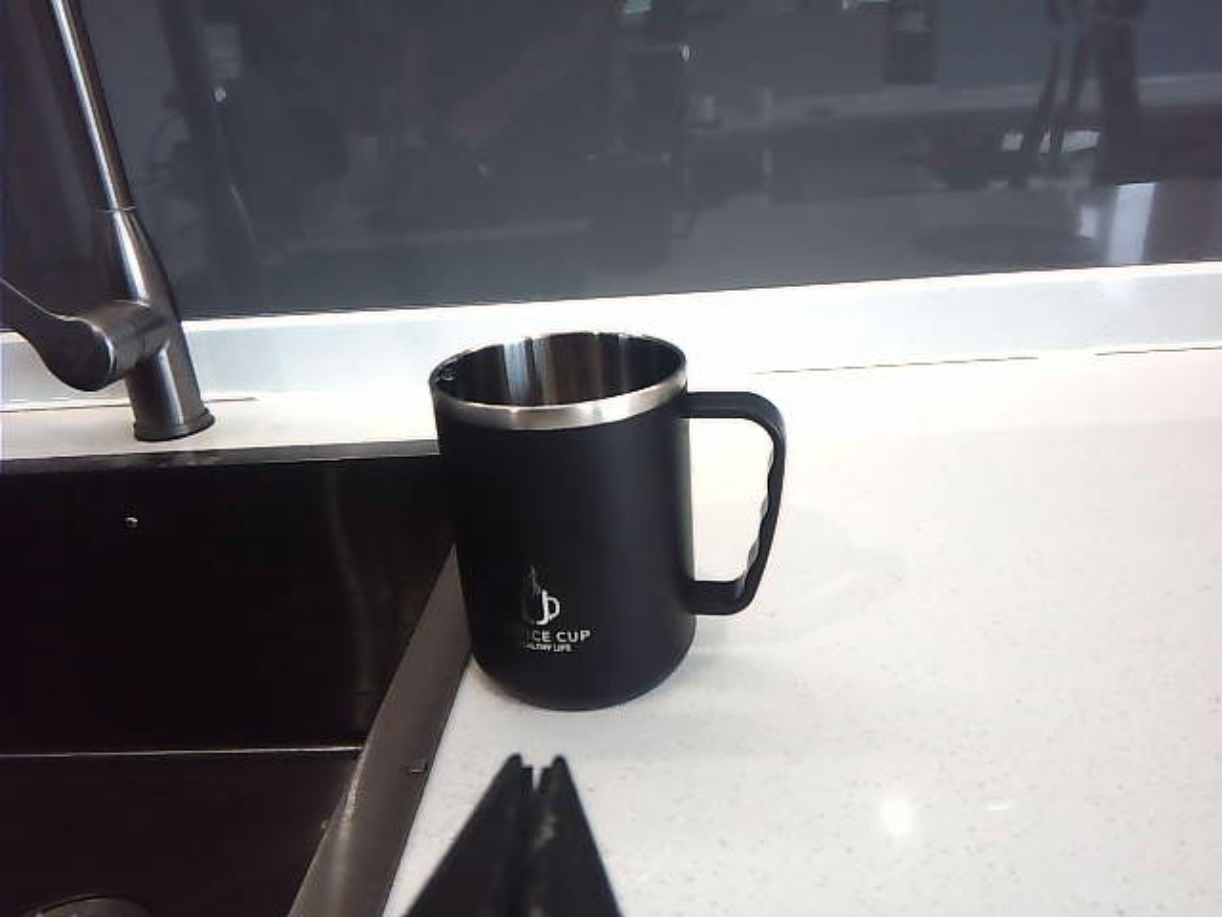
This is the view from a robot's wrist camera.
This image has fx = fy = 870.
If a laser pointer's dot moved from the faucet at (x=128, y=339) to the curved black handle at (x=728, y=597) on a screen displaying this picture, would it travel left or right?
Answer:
right
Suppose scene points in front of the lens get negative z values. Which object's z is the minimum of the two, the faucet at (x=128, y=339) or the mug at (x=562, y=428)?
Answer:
the faucet
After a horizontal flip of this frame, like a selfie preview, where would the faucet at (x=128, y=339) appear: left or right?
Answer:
right
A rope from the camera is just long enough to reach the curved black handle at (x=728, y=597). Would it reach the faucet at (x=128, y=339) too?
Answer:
no
